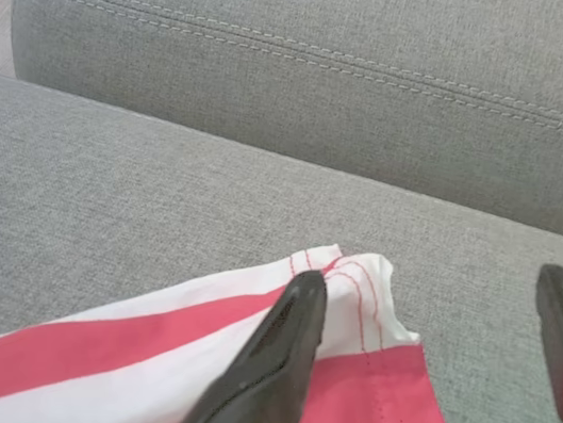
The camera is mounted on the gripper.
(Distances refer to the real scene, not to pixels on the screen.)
Measure pixel <515, 18> to pixel <156, 76>, straight line. Round it. Answer: approx. 22 cm
Guess how far pixel <151, 1> is from the lens. Round it. Answer: approx. 34 cm
Check if pixel <373, 106> is closer to camera than pixel <156, 76>. Answer: yes
Find the depth of pixel <393, 103>. Round it. Answer: approx. 30 cm
Let me know the depth of pixel <286, 70>. Round it. Answer: approx. 32 cm
Tell me how far into the scene pixel <515, 18> sits, measured from the camera. Round it. Answer: approx. 28 cm
Are the camera and pixel <462, 172> less than 14 cm apart? Answer: no
